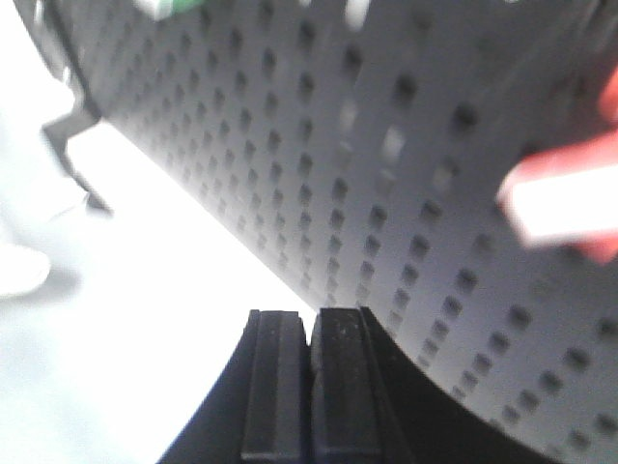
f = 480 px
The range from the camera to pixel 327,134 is 15.6cm.
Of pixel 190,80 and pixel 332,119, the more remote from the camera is pixel 190,80.
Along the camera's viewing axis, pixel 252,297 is 27.0cm out.
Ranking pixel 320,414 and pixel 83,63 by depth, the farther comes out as pixel 83,63.
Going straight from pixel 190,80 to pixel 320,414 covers 16.5cm.
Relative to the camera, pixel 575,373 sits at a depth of 13.3cm.
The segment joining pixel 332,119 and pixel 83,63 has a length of 21.4cm.
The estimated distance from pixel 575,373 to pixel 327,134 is 10.0cm.
